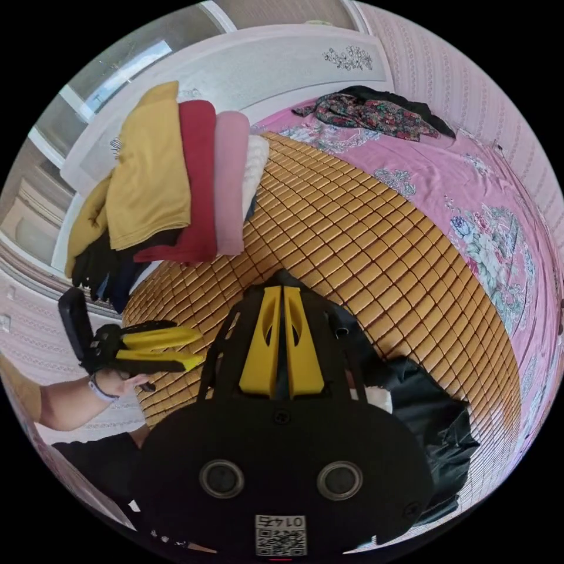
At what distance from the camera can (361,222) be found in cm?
26.8

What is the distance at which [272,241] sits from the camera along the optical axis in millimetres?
306

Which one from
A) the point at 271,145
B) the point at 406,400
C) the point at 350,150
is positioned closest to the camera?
the point at 406,400

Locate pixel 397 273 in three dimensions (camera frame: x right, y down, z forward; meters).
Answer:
(0.183, -0.023, 0.227)

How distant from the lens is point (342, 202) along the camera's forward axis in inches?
11.47

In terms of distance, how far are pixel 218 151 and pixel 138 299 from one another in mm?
479

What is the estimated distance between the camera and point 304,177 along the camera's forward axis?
339 mm

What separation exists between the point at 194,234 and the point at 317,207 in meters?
0.237

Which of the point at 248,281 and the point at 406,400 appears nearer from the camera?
the point at 406,400

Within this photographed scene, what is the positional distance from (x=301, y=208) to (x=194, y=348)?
0.357m

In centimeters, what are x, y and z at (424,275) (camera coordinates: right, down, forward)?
(23.3, -2.0, 21.2)

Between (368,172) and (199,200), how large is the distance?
1.196 feet

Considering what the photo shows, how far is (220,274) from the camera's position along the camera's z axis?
0.321 m

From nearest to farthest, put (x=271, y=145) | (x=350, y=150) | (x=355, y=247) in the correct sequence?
(x=355, y=247)
(x=350, y=150)
(x=271, y=145)

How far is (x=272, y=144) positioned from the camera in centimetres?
43.0

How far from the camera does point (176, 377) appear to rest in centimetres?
28.2

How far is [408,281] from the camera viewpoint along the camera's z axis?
0.218 meters

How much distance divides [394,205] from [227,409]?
0.380 m

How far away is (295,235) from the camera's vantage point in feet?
0.976

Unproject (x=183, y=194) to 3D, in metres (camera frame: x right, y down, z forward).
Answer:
(-0.158, -0.147, 0.205)

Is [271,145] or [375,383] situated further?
[271,145]

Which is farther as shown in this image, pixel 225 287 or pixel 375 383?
pixel 225 287

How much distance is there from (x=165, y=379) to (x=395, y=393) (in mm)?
455
